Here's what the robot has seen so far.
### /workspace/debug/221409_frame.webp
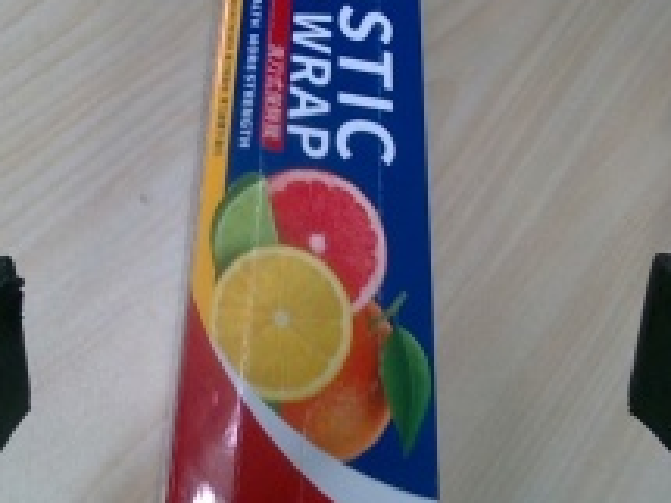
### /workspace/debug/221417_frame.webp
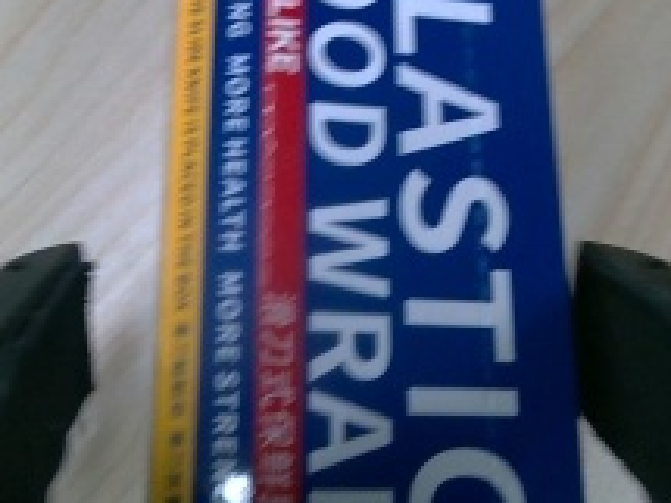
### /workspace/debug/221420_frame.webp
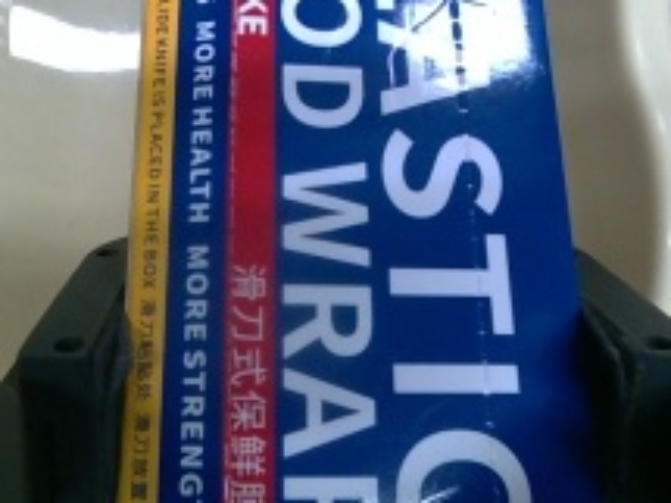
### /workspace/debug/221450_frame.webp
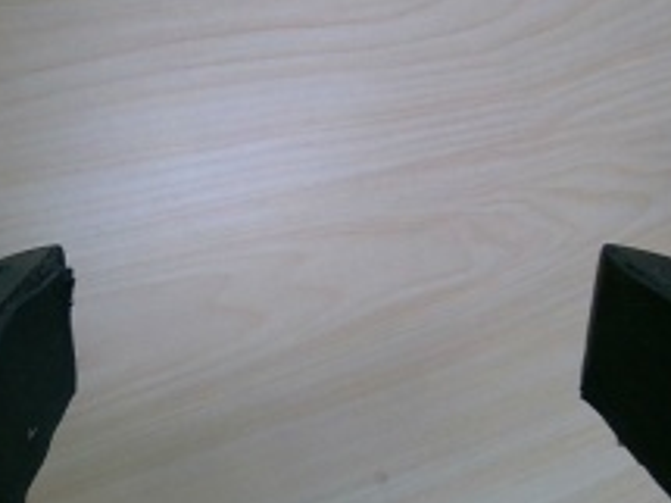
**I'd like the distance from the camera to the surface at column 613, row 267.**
about 0.097 meters

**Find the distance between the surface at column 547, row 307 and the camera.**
about 0.369 meters

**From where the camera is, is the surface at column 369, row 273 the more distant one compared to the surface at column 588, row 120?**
no

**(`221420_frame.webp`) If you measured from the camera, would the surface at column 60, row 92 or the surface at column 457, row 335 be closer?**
the surface at column 457, row 335

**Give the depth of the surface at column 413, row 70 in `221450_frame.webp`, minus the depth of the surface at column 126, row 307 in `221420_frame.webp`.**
0.273 meters

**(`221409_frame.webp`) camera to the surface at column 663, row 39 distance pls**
about 0.270 meters

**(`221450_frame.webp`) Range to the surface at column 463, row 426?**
about 0.342 meters

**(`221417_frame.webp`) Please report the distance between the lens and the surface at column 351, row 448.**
about 0.076 meters

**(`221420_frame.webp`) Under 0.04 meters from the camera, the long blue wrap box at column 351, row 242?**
no

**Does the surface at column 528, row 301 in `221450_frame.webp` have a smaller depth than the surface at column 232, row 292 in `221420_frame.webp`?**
no

